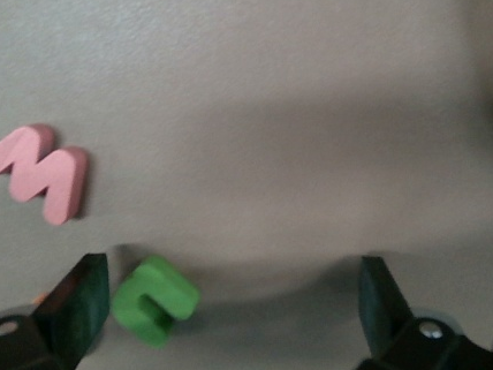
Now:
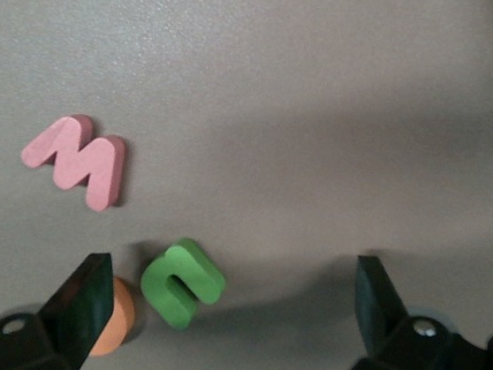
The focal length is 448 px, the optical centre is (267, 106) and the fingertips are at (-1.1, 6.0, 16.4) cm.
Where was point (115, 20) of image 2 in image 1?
[79, 27]
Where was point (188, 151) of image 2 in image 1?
[153, 164]
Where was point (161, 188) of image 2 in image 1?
[126, 199]
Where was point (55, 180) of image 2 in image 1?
[11, 192]
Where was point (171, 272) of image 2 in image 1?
[141, 292]
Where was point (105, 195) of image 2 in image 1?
[64, 208]
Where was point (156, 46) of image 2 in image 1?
[120, 56]
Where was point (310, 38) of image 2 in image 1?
[280, 54]
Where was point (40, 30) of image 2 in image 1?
out of view
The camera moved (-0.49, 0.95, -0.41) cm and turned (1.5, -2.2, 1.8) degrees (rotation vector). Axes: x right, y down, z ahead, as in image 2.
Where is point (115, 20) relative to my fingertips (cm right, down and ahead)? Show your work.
Same point in image 1: (79, 27)
Lens distortion: small
Corrected for the turn = (79, 27) rotated by (-1.5, 2.2, -1.8) degrees = (97, 46)
Disparity in y = 46 - 20 = 26 px
Pixels from centre = 46 - 106 = -60 px
Depth = (focal length * move down - pixels from centre * move ahead) / disparity = (448 * 0.95 - (-60) * (-0.41)) / 26 = (425.6 - 24.6) / 26 = 401 / 26 = 15.4 cm
Right of the camera = (x - centre x) * depth / focal length = (115 - 267) * 15.4 / 448 = -5.2 cm
Down from the camera = (y - centre y) * depth / focal length = (20 - 106) * 15.4 / 448 = -3.0 cm
From the fingertips = (right, down, depth) - fingertips = (-5.2, -3.0, 15.4) - (-1.1, 6.0, 16.4) = (-4.1, -9.0, -1.0) cm
Between the fingers? no
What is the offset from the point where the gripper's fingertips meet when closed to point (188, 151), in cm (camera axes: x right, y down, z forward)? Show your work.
Same point in image 1: (153, 164)
Lens distortion: small
Corrected for the turn = (153, 164) rotated by (-1.5, 2.2, -1.8) degrees = (173, 179)
Disparity in y = 179 - 151 = 28 px
Pixels from centre = 179 - 106 = 73 px
Depth = (focal length * move down - pixels from centre * move ahead) / disparity = (448 * 0.95 - 73 * (-0.41)) / 28 = (425.6 - (-29.93)) / 28 = 455.53 / 28 = 16.3 cm
Right of the camera = (x - centre x) * depth / focal length = (188 - 267) * 16.3 / 448 = -2.9 cm
Down from the camera = (y - centre y) * depth / focal length = (151 - 106) * 16.3 / 448 = 1.6 cm
From the fingertips = (right, down, depth) - fingertips = (-2.9, 1.6, 16.3) - (-1.1, 6.0, 16.4) = (-1.8, -4.4, -0.1) cm
Between the fingers? no
